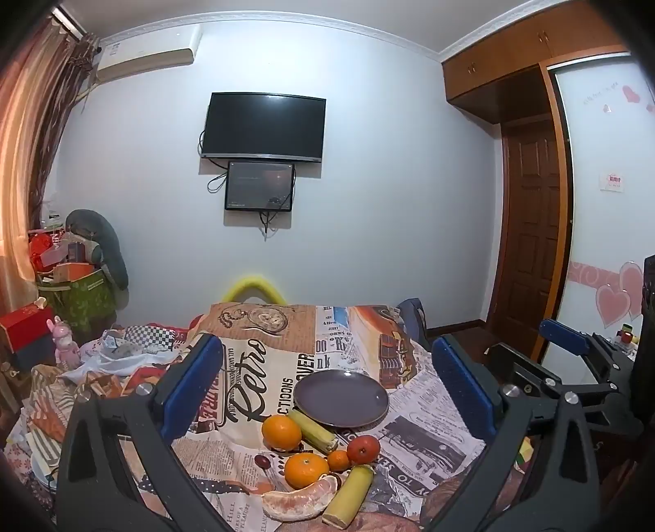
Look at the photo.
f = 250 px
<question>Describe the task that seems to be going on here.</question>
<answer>A gripper seems to be set up to handle the food items lying around a plate on a bed.</answer>
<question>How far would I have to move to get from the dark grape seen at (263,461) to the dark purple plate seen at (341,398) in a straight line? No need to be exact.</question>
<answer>0.23 m.</answer>
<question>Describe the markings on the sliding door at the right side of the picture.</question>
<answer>The pale door is decorated with pink hearts and a pink band.</answer>
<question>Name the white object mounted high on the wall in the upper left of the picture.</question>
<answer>An air conditioner</answer>
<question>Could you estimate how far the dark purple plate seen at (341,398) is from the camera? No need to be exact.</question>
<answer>0.47 m.</answer>
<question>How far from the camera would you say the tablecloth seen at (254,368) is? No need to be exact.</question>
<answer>0.53 m.</answer>
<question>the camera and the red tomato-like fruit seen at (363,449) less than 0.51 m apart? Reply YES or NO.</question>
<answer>YES.</answer>
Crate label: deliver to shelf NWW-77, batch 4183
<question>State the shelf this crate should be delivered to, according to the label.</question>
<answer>The crate should go to shelf NWW-77.</answer>
